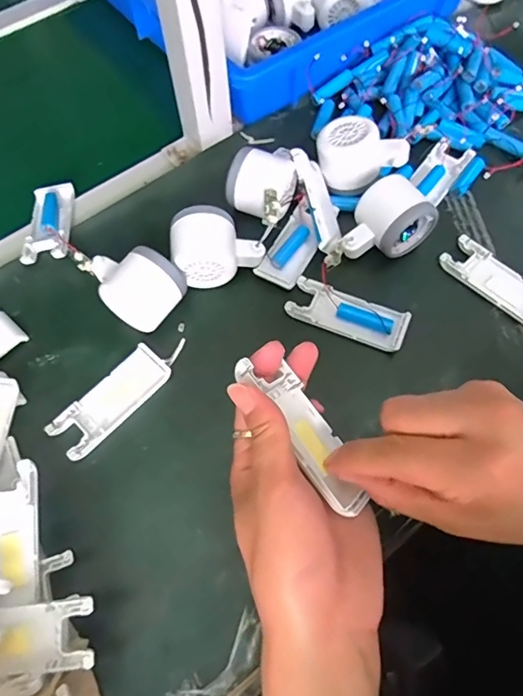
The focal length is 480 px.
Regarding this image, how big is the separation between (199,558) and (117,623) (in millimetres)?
69

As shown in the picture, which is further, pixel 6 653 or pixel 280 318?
pixel 280 318

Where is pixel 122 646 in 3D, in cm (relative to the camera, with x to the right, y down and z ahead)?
(-9.6, 20.5, 33.1)

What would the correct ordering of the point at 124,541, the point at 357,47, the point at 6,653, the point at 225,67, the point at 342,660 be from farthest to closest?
the point at 357,47 > the point at 225,67 > the point at 124,541 > the point at 6,653 > the point at 342,660

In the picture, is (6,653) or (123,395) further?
(123,395)

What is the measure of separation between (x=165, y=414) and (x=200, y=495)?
0.234 ft

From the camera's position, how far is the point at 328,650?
218mm

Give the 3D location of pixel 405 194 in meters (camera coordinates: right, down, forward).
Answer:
(0.131, -0.140, 0.439)

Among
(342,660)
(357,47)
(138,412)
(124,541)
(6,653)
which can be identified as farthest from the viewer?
(357,47)

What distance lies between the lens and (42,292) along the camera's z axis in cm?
45.1

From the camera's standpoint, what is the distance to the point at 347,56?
54.1 centimetres

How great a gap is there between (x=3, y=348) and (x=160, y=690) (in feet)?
0.975

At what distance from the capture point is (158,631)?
0.337 meters

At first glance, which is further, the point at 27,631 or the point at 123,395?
the point at 123,395

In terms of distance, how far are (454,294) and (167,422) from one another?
0.284 metres

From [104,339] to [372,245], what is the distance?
0.259 metres

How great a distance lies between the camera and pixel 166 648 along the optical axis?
0.333 metres

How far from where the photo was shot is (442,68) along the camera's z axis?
20.45 inches

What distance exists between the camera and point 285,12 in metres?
0.574

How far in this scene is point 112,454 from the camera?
0.384 m

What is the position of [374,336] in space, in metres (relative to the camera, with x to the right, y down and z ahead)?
(0.098, -0.010, 0.418)

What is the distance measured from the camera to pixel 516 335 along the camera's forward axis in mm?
424

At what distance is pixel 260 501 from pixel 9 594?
20.4cm
